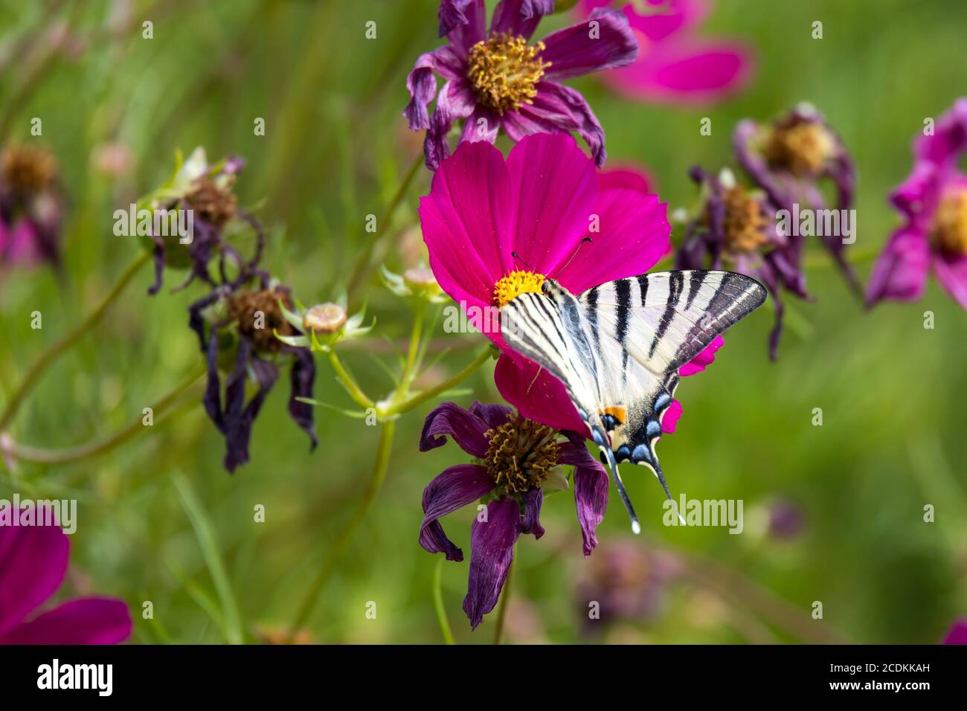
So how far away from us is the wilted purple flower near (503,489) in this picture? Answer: Approximately 29.8 cm
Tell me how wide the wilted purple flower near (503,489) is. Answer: Approximately 3.7 cm
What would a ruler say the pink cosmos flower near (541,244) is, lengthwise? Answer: Approximately 6.5 cm
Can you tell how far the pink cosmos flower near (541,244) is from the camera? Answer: Approximately 32.9 cm
